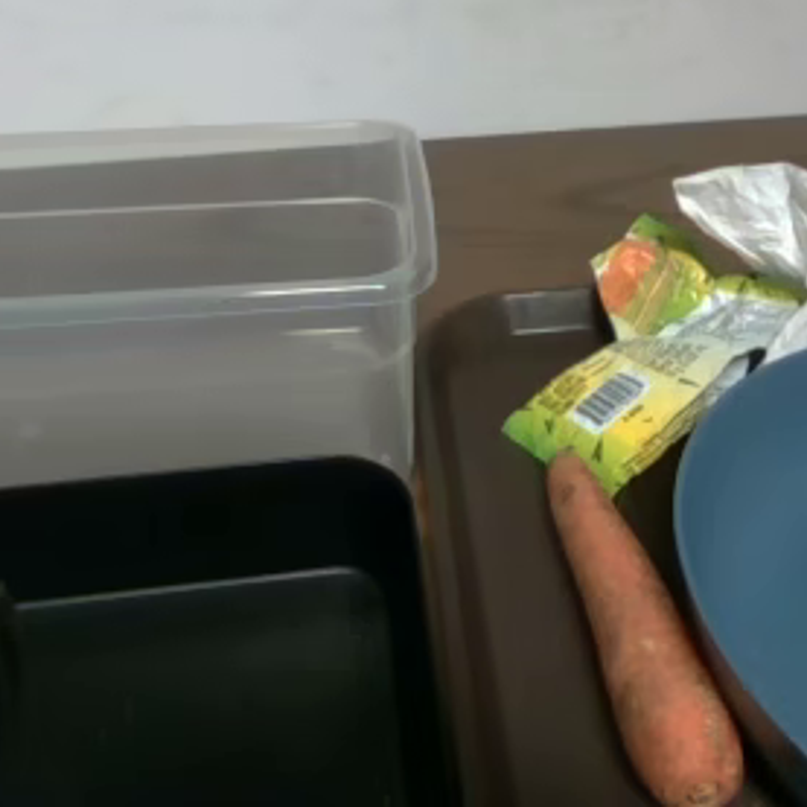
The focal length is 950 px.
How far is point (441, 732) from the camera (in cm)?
22.8
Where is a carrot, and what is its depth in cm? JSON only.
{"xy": [668, 703], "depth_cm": 23.7}
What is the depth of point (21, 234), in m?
0.39
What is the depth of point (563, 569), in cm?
30.9
